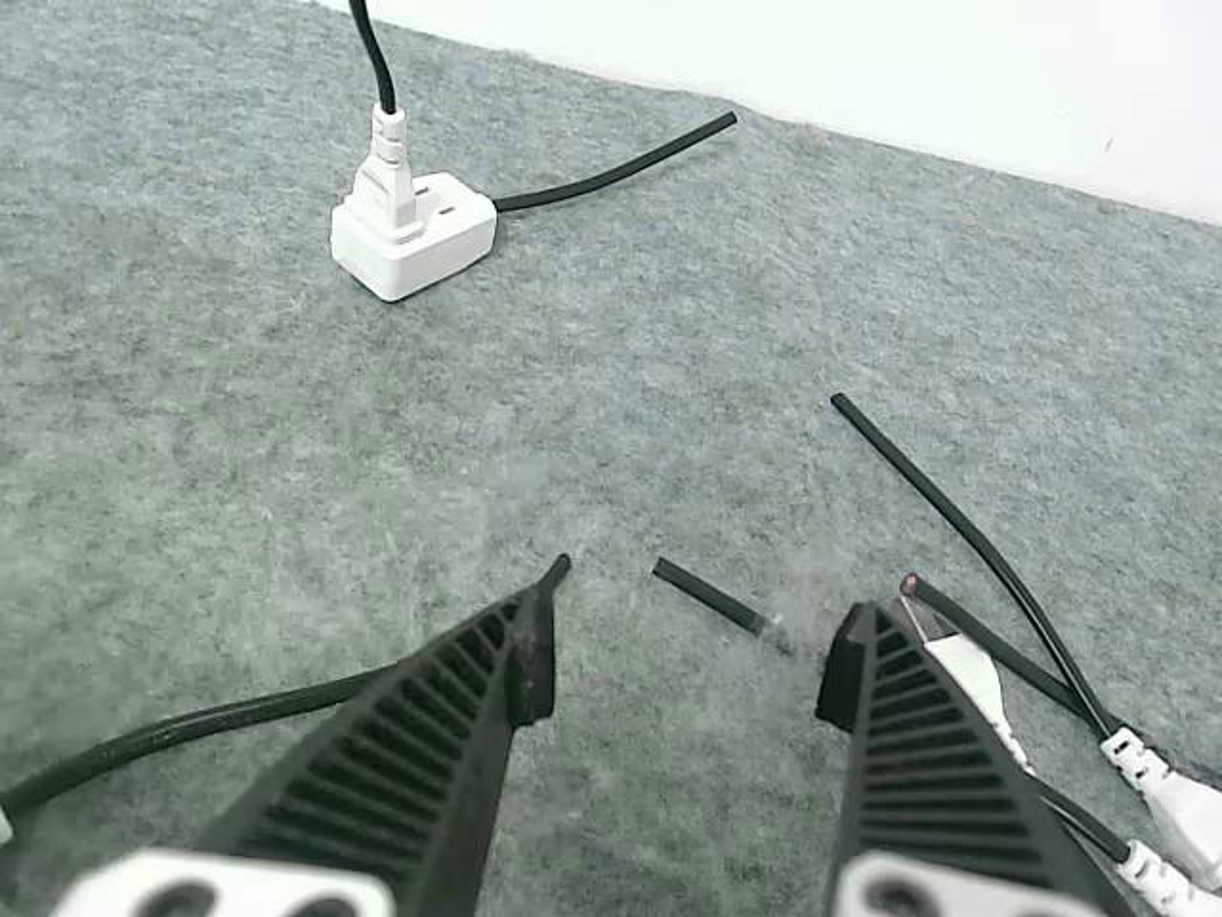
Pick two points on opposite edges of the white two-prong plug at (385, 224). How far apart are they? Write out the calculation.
Actual size ≈ 4.0 cm
Opposite edges: (344, 265), (435, 175)
Size in pixels = sqrt((435 - 344)^2 + (265 - 175)^2) = 128 px
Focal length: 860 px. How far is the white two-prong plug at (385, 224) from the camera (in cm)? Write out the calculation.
Distance = focal length * actual size / size in pixels = 860 * 4.0 / 128 = 26.9 cm
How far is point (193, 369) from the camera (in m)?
0.23
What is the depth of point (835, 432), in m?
0.26
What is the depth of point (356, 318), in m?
0.25
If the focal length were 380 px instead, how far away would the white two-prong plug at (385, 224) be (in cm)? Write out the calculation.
Distance = focal length * actual size / size in pixels = 380 * 4.0 / 128 = 11.9 cm
